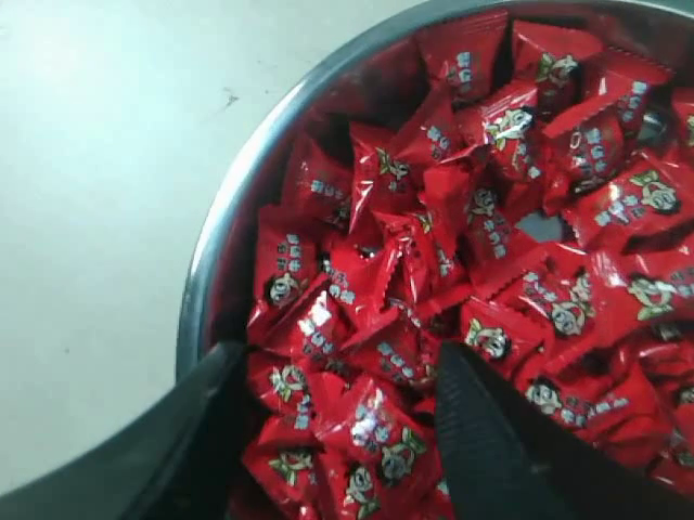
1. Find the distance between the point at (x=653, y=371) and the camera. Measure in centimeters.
It's roughly 16.9 cm from the lens.
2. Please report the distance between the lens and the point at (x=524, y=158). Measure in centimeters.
Around 18.3 cm.
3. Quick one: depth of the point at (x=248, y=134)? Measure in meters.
It's 0.211 m away.
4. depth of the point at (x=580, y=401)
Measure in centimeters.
The camera is 16.8 cm from the point at (x=580, y=401).
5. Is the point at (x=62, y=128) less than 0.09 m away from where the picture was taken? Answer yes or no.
no
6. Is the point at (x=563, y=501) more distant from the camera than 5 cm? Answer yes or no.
yes
